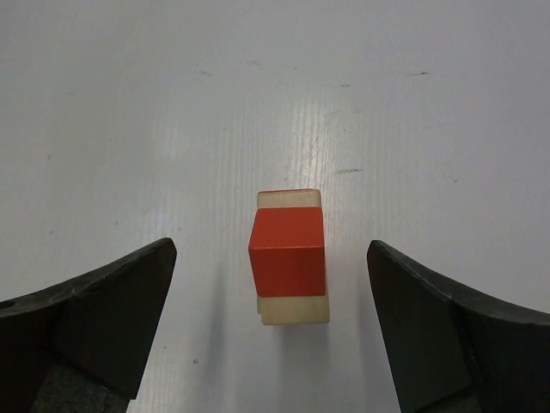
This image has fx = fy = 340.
Q1. How wide should I open the fingers to get around the red-orange wooden block @ (287, 240) in metres?
A1. I'd say 0.029 metres.

